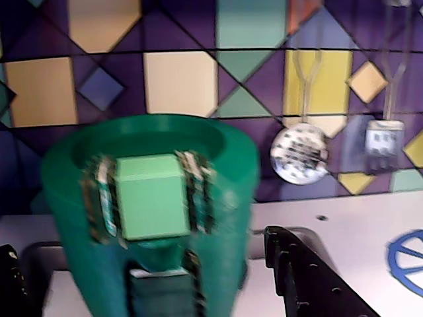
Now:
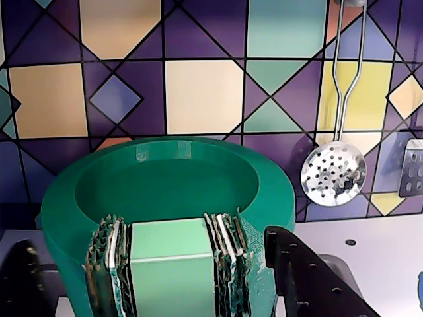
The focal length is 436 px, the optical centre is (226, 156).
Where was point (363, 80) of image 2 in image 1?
[324, 67]
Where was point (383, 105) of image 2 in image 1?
[343, 90]
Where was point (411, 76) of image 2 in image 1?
[368, 62]
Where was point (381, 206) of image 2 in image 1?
[349, 185]
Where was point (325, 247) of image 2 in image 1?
[297, 222]
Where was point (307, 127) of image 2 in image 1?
[275, 112]
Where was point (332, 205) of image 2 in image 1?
[302, 183]
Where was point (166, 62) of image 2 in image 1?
[145, 54]
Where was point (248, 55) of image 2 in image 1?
[218, 47]
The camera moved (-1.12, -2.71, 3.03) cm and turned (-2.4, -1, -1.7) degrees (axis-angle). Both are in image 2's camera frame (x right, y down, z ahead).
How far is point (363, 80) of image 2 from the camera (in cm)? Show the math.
In image 1: (324, 67)
Lens distortion: small
With the camera's turn undone = (324, 67) rotated by (2.4, 1, 1.7) degrees = (336, 51)
Disparity in y = 51 - 80 = -29 px
Pixels from centre = 51 - 156 = -105 px
Depth = (focal length · move down - pixels from centre · move ahead) / disparity = (436 · (-2.71) - (-105) · 3.03) / (-29) = (-1181.56 - (-318.15)) / (-29) = -863.41 / (-29) = 29.8 cm
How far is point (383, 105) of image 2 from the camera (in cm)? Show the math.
In image 1: (343, 90)
Lens distortion: small
With the camera's turn undone = (343, 90) rotated by (2.4, 1, 1.7) degrees = (354, 74)
Disparity in y = 74 - 105 = -31 px
Pixels from centre = 74 - 156 = -82 px
Depth = (focal length · move down - pixels from centre · move ahead) / disparity = (436 · (-2.71) - (-82) · 3.03) / (-31) = (-1181.56 - (-248.46)) / (-31) = -933.1 / (-31) = 30.1 cm
